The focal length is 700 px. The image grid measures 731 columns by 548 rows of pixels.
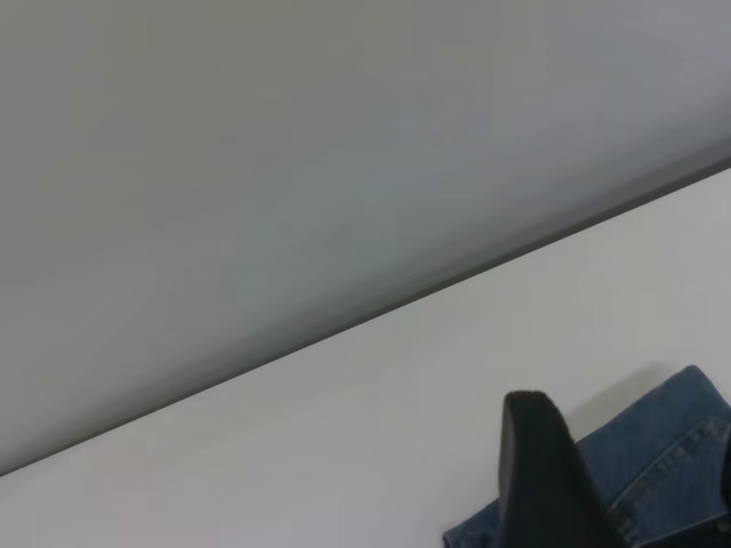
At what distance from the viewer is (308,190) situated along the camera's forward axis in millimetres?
503

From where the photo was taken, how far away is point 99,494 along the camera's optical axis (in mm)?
546

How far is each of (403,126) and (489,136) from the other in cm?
7.7

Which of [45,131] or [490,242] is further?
[490,242]

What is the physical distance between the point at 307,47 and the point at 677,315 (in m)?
0.32

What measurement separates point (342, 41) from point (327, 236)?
0.585 ft

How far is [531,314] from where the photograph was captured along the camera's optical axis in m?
0.55

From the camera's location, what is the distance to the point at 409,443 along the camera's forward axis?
1.719 feet

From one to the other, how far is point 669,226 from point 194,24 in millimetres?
388

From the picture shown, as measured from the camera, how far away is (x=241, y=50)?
392mm

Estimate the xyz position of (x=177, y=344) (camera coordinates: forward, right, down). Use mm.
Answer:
(595, -166, 53)

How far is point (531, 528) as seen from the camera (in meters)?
0.09

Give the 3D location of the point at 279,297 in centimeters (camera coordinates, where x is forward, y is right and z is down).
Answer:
(59.2, -8.0, 1.3)

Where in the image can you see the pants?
[673,458]

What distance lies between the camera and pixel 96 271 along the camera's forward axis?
49.7 centimetres

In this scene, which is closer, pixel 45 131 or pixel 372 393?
pixel 45 131

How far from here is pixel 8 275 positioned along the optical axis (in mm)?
475
